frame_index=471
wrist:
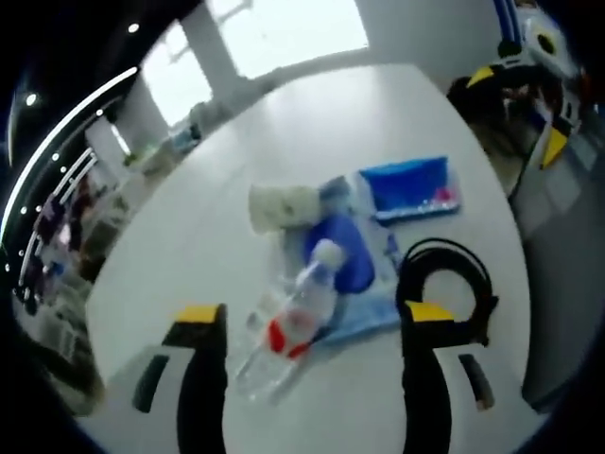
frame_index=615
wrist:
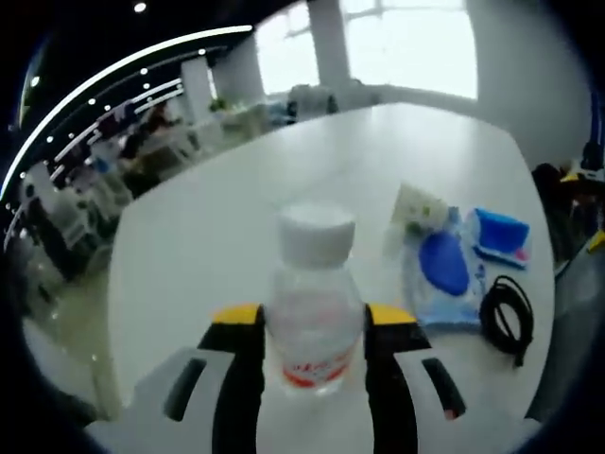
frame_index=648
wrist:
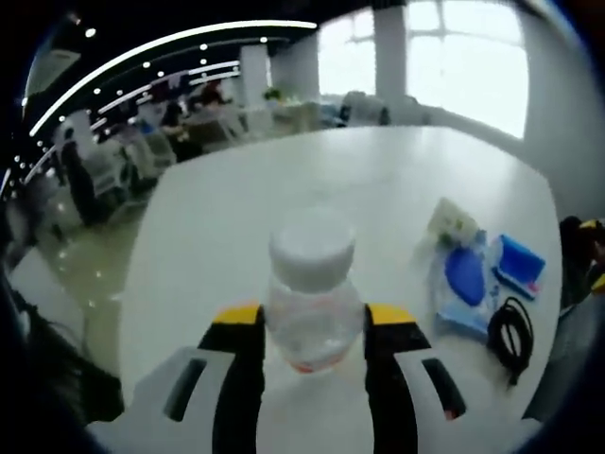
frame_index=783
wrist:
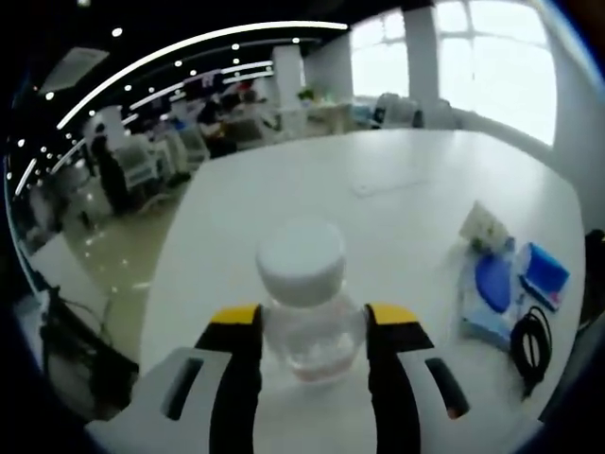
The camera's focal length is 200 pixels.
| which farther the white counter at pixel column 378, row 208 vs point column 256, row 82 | Point column 256, row 82. |
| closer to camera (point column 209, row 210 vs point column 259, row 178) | Point column 209, row 210. |
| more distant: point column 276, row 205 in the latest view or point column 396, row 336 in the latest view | Point column 276, row 205 in the latest view. |
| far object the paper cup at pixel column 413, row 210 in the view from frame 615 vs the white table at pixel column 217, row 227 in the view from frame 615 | The white table. |
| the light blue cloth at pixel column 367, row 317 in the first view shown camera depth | 0.171 m. |
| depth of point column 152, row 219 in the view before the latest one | 0.393 m. |
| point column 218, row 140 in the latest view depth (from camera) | 1.855 m. |
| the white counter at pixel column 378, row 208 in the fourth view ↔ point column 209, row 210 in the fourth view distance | 0.390 m. |
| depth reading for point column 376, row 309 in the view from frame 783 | 0.093 m. |
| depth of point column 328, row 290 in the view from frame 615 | 0.083 m. |
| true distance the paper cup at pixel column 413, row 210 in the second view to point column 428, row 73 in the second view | 2.475 m. |
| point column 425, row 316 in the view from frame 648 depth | 0.202 m. |
